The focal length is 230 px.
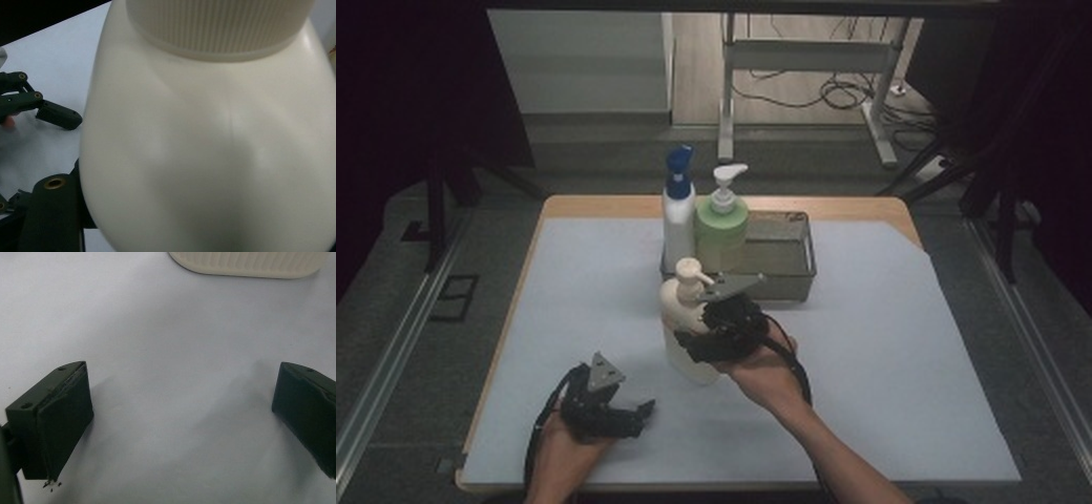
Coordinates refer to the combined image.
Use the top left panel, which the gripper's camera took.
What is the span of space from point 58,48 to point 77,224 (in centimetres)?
31.3

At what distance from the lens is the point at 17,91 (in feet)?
0.70

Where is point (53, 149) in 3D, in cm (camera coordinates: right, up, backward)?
(-11.8, -2.4, -23.3)

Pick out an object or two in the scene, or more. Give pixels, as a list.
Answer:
- cream pump bottle (218, 137)

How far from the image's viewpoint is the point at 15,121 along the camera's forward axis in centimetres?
25.2

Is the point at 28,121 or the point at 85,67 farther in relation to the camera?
the point at 85,67

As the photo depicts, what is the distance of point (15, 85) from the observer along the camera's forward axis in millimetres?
206

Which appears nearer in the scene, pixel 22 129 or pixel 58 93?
pixel 22 129

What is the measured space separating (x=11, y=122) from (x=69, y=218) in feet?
0.69

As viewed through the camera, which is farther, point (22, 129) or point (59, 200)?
point (22, 129)

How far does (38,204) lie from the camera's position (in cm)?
6.7

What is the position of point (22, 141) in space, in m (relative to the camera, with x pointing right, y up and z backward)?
(-0.154, -0.016, -0.239)

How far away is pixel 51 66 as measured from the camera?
296 mm

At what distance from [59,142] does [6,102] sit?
64mm

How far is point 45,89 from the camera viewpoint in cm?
27.5

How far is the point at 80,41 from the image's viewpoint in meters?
0.32

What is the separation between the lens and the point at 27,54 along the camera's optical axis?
30.8cm
